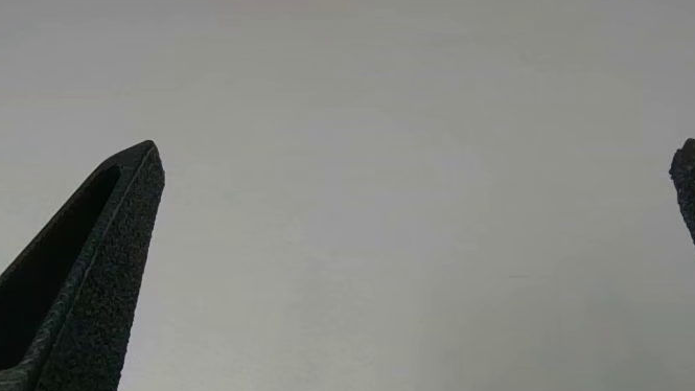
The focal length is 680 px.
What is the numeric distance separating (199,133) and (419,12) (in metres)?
0.151

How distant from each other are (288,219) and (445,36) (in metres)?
0.155

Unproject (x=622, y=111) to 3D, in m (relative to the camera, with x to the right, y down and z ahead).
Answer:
(0.134, -0.041, 0.322)

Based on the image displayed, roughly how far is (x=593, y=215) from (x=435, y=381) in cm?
10.2

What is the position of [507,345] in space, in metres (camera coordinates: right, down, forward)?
(0.058, 0.054, 0.241)

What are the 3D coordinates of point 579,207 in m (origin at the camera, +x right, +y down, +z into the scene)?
(0.099, 0.005, 0.283)

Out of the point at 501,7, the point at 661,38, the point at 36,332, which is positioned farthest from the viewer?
the point at 501,7

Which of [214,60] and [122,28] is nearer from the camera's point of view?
[214,60]

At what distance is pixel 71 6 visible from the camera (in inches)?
17.22

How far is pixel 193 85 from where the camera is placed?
36.7cm

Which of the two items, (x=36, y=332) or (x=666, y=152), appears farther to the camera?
(x=666, y=152)

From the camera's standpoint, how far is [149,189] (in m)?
0.116

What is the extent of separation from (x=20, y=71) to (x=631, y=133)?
334 millimetres

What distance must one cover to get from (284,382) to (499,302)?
0.085 m

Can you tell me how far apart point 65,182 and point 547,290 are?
22.4cm

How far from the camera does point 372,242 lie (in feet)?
0.921

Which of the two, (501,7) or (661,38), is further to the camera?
(501,7)

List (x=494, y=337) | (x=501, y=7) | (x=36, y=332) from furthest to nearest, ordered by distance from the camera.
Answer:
(x=501, y=7) > (x=494, y=337) > (x=36, y=332)

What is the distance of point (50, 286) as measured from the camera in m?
0.088

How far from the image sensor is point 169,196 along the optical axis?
0.310m

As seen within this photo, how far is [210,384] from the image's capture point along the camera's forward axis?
0.242 m

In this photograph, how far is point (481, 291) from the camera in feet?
0.850

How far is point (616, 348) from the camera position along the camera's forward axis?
236 mm
